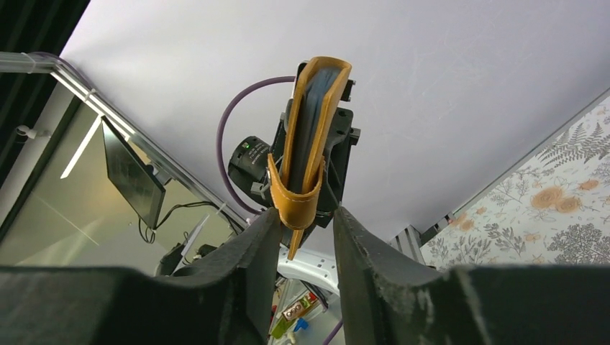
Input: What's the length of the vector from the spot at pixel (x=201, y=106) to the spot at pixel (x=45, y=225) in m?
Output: roughly 3.186 m
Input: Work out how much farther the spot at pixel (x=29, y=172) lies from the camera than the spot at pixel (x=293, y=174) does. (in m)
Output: roughly 2.543 m
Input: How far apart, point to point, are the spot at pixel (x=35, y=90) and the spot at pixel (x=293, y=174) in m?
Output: roughly 3.099 m
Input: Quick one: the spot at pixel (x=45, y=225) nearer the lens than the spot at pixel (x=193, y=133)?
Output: no
